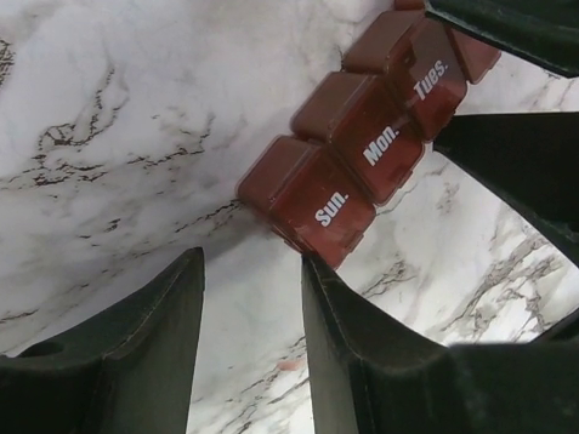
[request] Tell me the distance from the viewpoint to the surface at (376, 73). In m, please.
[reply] Roughly 0.146m
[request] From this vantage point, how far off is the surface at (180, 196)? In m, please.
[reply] Roughly 0.143m
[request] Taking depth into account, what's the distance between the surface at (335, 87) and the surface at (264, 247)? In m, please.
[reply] Roughly 0.060m
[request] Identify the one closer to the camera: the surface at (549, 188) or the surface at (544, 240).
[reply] The surface at (549, 188)
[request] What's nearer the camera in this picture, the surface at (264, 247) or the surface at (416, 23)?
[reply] The surface at (416, 23)
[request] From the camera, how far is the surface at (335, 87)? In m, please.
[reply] Roughly 0.150m
